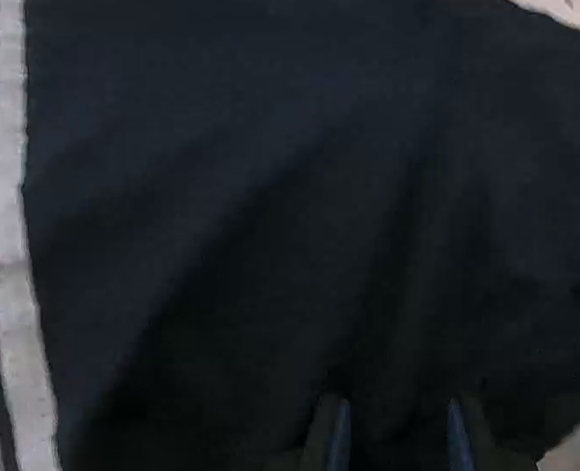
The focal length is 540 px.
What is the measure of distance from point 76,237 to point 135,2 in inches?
4.29

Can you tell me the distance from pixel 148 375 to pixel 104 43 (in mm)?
122

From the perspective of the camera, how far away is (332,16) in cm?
20.9

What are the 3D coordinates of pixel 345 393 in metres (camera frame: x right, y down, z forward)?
(0.013, 0.039, 0.127)

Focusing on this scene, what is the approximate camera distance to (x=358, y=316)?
0.454 ft

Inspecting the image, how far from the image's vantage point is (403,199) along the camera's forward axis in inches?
6.44

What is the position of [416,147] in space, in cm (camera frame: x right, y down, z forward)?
(4.2, -3.1, 17.8)

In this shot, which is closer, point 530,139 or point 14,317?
point 14,317

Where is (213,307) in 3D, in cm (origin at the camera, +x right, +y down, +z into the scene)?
(-1.9, 1.8, 13.1)

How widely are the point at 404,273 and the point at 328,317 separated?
0.029 metres

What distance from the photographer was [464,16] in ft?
0.780

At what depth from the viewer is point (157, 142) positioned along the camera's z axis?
0.154m

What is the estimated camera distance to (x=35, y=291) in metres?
0.124

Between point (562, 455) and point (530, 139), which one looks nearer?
point (562, 455)

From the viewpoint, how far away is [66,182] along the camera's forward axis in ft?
0.462

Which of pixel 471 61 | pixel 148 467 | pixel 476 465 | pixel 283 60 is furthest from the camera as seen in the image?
pixel 471 61

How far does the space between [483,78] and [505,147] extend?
39 millimetres

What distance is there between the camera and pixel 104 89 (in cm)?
16.5

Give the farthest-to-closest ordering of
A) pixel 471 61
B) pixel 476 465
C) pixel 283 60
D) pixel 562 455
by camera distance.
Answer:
1. pixel 471 61
2. pixel 283 60
3. pixel 562 455
4. pixel 476 465

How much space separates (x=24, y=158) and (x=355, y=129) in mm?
106

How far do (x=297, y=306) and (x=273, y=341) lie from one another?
1.2 centimetres

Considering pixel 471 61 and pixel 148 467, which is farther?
pixel 471 61

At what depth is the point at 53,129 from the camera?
0.153 metres
